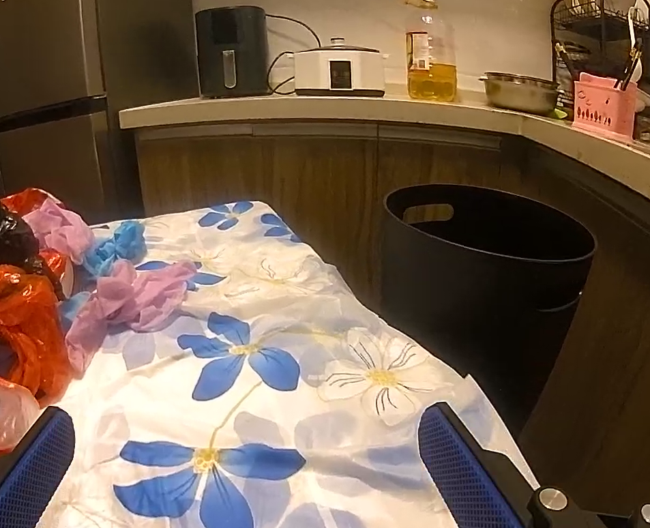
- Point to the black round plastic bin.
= column 485, row 265
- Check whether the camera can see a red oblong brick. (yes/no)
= no
